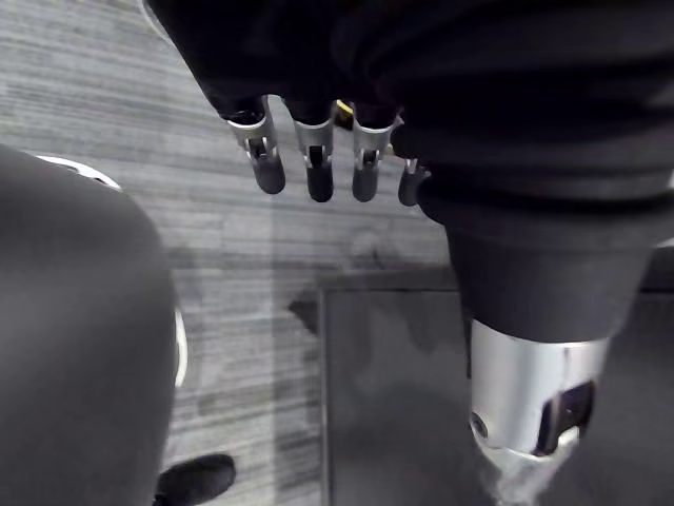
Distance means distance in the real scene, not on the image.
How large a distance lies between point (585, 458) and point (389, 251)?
627 millimetres

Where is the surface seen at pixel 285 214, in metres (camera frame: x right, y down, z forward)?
(-0.122, -0.096, 0.638)

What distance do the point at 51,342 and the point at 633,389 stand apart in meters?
0.231

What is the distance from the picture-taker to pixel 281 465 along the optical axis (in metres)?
0.591

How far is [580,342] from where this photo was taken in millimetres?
67

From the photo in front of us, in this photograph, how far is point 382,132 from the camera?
136 millimetres

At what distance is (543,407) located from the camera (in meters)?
0.074

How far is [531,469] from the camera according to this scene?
86 millimetres

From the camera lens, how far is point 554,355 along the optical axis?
0.068m

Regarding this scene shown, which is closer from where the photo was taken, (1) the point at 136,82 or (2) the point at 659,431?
(2) the point at 659,431

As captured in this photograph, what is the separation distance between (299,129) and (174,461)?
1.902 ft

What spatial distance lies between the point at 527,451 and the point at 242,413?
0.579 meters

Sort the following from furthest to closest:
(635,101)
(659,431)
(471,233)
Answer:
(659,431)
(471,233)
(635,101)

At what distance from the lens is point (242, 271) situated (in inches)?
23.13

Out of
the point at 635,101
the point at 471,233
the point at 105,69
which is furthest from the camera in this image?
the point at 105,69

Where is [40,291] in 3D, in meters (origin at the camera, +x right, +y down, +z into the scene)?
(-0.095, 0.009, 0.098)

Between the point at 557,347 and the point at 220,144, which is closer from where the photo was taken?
the point at 557,347

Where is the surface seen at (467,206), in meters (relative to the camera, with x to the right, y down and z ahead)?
(0.024, -0.011, 0.063)

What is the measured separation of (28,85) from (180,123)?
20.2cm

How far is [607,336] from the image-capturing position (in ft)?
0.222

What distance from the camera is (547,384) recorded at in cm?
7.1

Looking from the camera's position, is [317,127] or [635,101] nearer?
[635,101]
